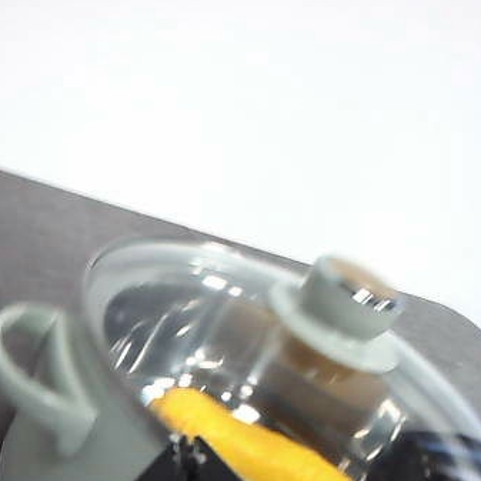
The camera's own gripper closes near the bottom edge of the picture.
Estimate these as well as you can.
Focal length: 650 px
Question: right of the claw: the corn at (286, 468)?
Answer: yes

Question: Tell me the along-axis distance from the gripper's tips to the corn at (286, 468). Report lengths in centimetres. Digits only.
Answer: 18.2

